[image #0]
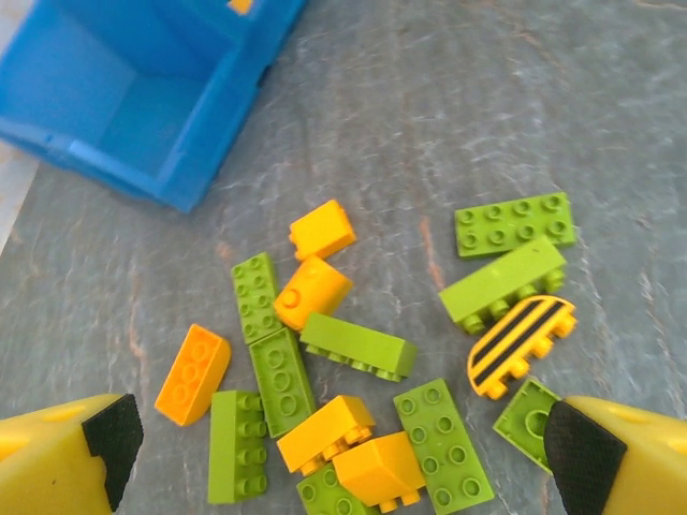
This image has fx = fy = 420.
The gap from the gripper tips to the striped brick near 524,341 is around 145 mm.
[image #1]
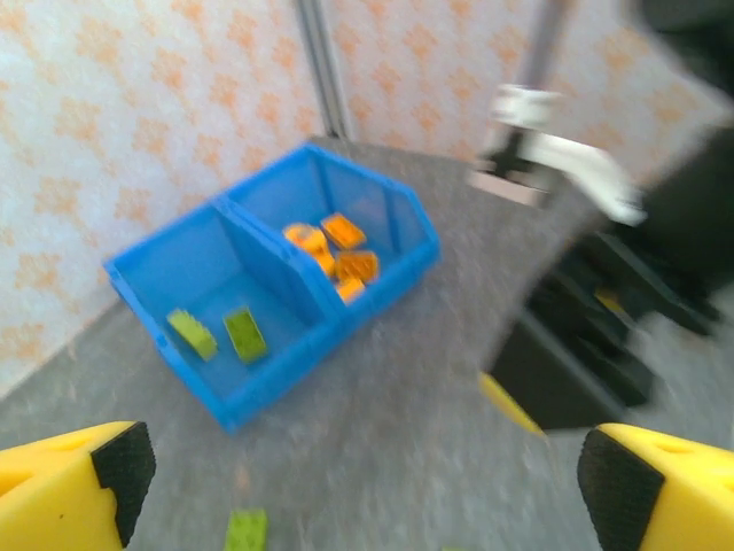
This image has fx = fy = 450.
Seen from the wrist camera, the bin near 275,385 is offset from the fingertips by 90 mm to the left.
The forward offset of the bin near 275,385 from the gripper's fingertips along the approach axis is 284 mm.
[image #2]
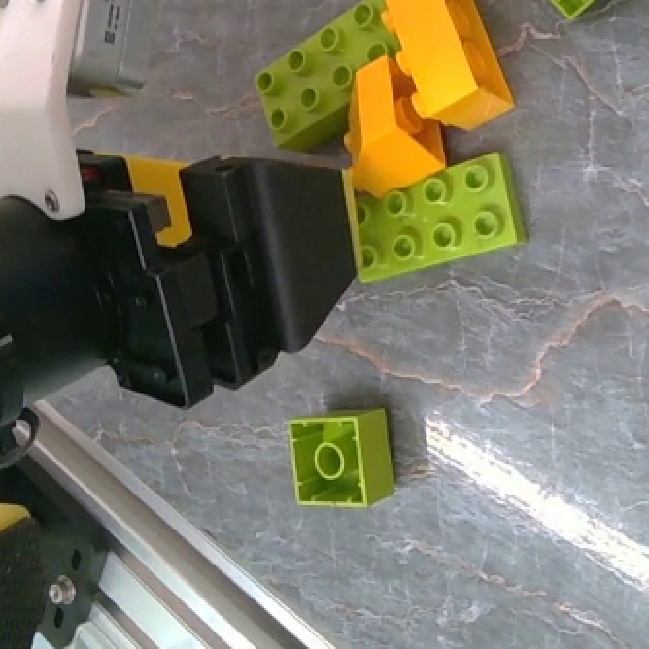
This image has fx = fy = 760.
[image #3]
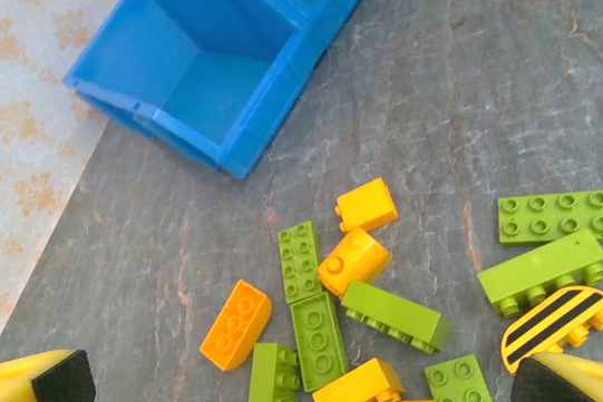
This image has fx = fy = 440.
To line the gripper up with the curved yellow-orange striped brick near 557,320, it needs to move 133 mm to the right.
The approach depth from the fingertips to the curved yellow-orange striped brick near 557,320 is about 112 mm.
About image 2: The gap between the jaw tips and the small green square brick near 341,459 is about 183 mm.
